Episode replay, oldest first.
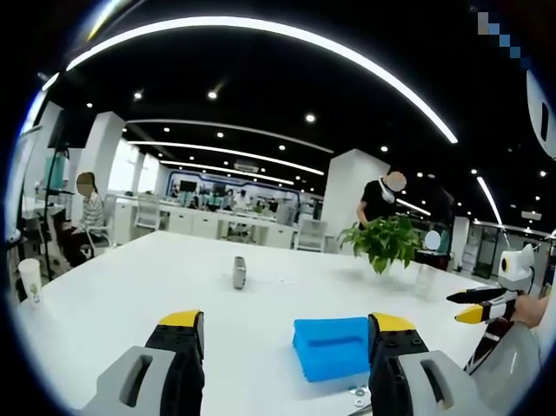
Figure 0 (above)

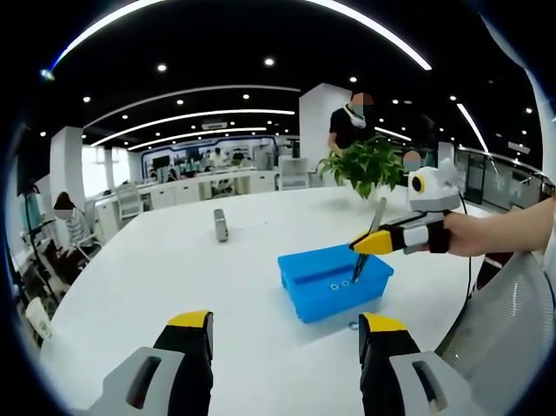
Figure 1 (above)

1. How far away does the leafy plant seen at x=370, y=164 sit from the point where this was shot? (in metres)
0.64 metres
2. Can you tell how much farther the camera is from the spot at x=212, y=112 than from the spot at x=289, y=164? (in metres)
0.95 metres
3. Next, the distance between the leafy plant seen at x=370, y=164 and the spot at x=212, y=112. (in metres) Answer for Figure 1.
4.92 metres
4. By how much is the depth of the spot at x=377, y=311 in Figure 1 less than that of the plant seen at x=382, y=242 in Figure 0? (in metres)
0.42 metres
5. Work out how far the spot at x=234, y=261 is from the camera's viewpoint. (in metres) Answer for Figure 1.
0.40 metres
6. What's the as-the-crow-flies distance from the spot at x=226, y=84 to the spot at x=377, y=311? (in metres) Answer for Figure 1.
4.10 metres
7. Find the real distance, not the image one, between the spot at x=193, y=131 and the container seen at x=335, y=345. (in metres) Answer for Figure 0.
4.89 metres
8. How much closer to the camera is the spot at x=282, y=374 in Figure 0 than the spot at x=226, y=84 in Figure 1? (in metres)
2.48 metres
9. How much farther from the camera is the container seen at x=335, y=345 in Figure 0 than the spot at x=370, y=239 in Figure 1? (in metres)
0.10 metres
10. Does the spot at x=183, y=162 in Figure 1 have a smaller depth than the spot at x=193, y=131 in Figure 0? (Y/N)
N
